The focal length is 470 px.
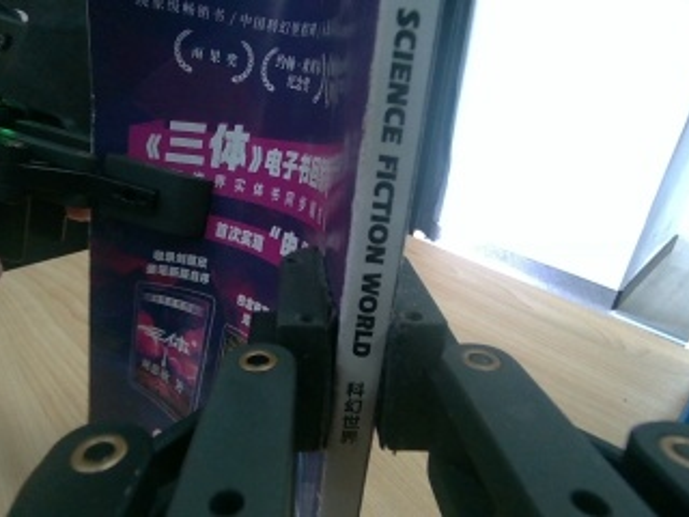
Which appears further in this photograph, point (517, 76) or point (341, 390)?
point (517, 76)

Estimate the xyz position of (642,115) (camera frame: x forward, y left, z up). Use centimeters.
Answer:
(153.5, -91.9, 44.5)

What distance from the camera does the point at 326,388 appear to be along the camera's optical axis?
3.03 inches

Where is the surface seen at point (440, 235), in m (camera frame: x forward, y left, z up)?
(2.072, -0.408, 0.098)

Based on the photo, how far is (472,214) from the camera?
77.43 inches

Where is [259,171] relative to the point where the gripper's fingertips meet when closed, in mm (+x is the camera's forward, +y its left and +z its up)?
(49, 28, 37)

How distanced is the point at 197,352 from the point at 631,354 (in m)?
0.389

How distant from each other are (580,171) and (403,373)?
1.826m

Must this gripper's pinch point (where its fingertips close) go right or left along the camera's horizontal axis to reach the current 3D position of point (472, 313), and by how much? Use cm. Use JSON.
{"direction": "right", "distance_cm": 12.3}

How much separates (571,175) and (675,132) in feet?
0.993

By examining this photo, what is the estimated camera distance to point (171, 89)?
16.0 cm

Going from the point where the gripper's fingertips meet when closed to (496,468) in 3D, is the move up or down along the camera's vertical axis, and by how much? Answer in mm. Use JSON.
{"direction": "down", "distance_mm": 17}

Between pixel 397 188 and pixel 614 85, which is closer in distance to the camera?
pixel 397 188

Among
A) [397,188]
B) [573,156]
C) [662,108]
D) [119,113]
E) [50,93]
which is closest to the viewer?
[397,188]

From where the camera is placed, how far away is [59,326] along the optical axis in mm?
382

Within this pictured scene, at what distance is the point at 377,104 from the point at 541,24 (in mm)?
1837

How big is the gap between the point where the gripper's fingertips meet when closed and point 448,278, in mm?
421

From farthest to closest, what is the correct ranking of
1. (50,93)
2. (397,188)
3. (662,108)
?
(662,108) > (50,93) > (397,188)

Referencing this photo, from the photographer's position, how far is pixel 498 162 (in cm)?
183.5

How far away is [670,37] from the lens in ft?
4.713

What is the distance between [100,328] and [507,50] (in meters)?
1.814

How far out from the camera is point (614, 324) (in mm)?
465

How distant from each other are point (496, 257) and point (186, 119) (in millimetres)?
1914

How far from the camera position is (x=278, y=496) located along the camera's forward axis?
46mm

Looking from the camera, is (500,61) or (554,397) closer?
(554,397)

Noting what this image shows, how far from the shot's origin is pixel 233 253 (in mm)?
171

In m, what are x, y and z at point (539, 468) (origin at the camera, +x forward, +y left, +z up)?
(0.051, -0.020, -0.022)
